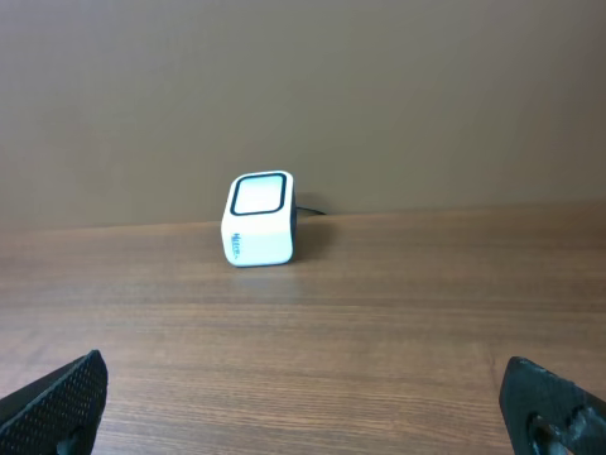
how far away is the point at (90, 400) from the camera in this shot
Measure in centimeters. About 8.8 centimeters.
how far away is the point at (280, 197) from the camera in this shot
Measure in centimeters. About 53.7 centimeters.
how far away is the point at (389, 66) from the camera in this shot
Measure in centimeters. About 52.9 centimeters.
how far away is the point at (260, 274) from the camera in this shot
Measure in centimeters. About 50.7 centimeters.
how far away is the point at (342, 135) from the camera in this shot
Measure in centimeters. About 58.3 centimeters.
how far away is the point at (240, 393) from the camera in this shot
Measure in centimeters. About 33.8 centimeters.
